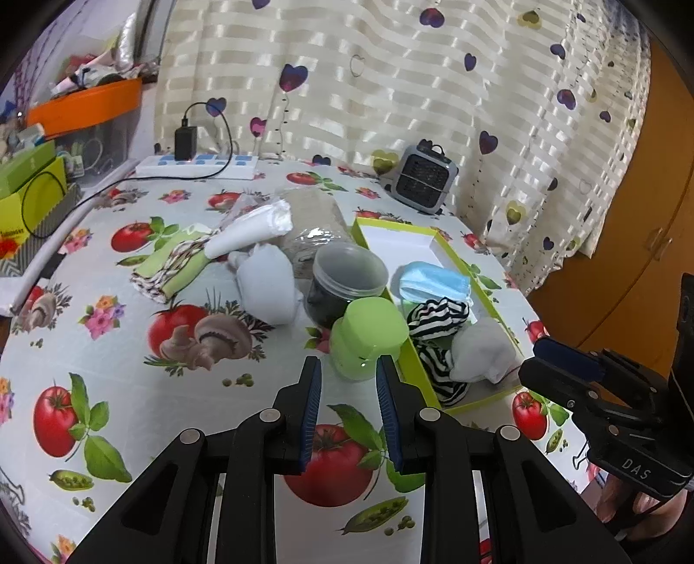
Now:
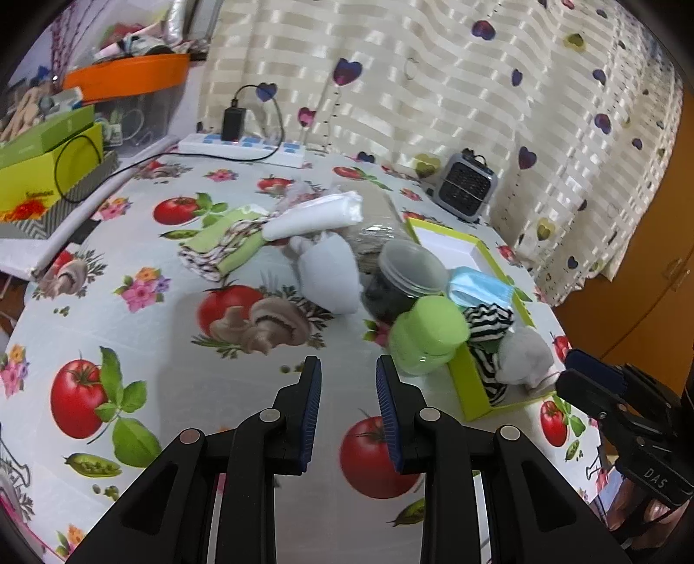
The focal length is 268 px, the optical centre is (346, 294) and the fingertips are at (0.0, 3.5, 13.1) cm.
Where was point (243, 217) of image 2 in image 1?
[186, 238]
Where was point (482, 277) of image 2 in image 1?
[435, 271]
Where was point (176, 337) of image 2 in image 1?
[131, 359]
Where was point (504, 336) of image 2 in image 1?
[457, 331]
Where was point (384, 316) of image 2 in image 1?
[325, 322]
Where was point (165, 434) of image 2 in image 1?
[126, 449]
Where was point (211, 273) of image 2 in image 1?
[159, 296]
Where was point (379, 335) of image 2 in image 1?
[322, 341]
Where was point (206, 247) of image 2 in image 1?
[151, 272]
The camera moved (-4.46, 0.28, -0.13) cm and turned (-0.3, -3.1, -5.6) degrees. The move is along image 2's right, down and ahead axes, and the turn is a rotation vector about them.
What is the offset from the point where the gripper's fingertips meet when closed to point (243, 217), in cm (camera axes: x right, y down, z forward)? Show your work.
In image 1: (186, 238)
Lens distortion: too large to triangulate
Depth by eye ≈ 26.1 cm
Right of the camera ≈ -10.9 cm
Down from the camera ≈ -8.2 cm
Offset = (right, down, depth) − fingertips = (-10.9, -8.2, 26.1) − (0.0, 3.5, 13.1) = (-10.9, -11.7, 13.0) cm
Between the fingers? no
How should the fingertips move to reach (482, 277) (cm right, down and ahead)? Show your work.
In image 1: (435, 271)
Lens distortion: too large to triangulate
Depth by eye ≈ 30.8 cm
Right of the camera ≈ 17.2 cm
Down from the camera ≈ -2.1 cm
Offset = (right, down, depth) − fingertips = (17.2, -2.1, 30.8) − (0.0, 3.5, 13.1) = (17.2, -5.6, 17.7) cm
Between the fingers? no
